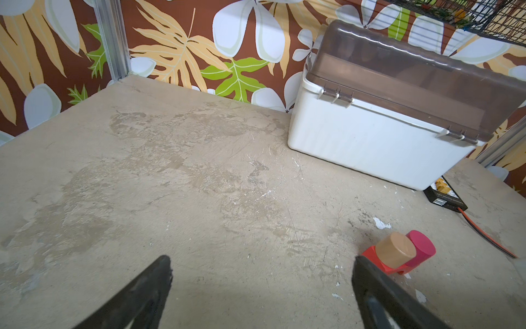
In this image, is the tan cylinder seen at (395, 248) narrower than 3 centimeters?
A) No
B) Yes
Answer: A) No
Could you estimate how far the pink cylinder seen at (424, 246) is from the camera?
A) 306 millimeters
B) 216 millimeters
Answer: B) 216 millimeters
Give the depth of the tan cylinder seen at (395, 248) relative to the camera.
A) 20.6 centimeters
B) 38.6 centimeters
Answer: A) 20.6 centimeters
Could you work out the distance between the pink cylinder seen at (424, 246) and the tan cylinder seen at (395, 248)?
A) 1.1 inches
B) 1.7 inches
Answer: B) 1.7 inches
